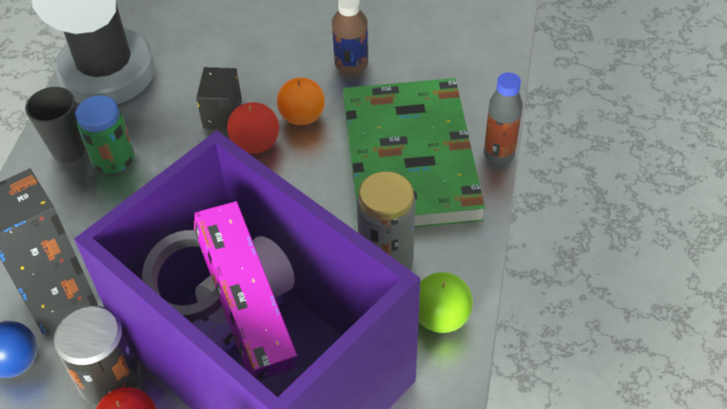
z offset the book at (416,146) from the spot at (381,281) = 0.33 m
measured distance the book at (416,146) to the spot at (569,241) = 0.89 m
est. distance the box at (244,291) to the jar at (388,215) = 0.21 m
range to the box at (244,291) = 1.00 m
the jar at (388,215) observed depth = 1.12 m
